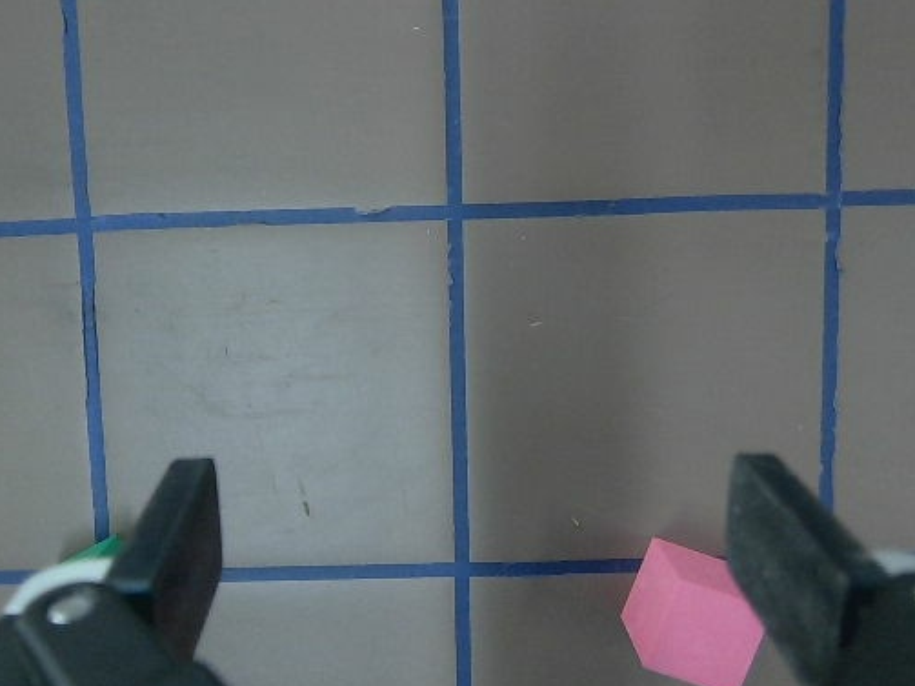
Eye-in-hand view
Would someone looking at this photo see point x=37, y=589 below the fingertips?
yes
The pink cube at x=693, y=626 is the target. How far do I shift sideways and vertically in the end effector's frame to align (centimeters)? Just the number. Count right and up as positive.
[14.8, -23.9]
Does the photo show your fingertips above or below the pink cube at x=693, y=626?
above
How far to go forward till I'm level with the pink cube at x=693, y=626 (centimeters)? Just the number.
30.3
